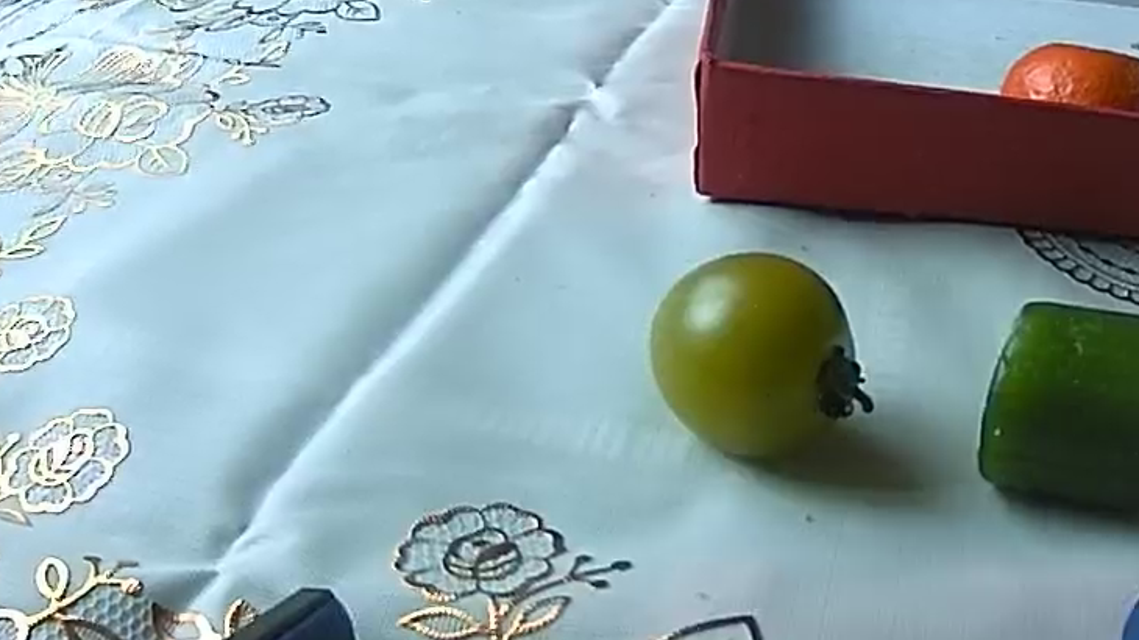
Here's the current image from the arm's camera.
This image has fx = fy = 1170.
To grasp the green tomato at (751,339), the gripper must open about 3.2 cm.
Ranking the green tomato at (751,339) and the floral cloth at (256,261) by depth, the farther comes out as the floral cloth.
